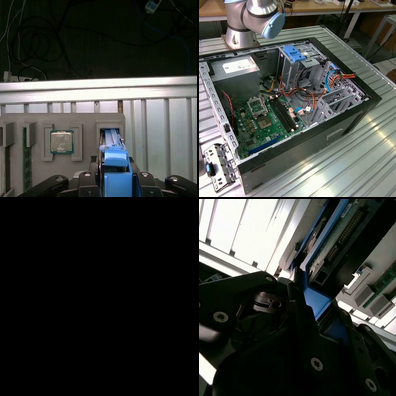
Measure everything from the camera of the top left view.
- Depth of the tray @ [61, 121] from the viewer (meters)? Format: JSON
- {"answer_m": 0.268}
- distance from camera to the disk @ [115, 157] (meters)? Format: JSON
- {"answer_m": 0.124}
- The tray @ [61, 121] is how far from the disk @ [115, 157] (meters)? Format: JSON
- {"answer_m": 0.162}
- Let me know the depth of point [35, 113]. Report lengths in meters. Format: JSON
- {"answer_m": 0.272}
- Pick the farther one: point [32, 85] or point [12, 72]. Format: JSON
- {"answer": "point [12, 72]"}
- What distance separates point [139, 62] from the camera (meters)? Format: JSON
- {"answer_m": 1.125}
- For this image, determine the depth of point [130, 31]. Report lengths in meters. Format: JSON
- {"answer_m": 1.124}
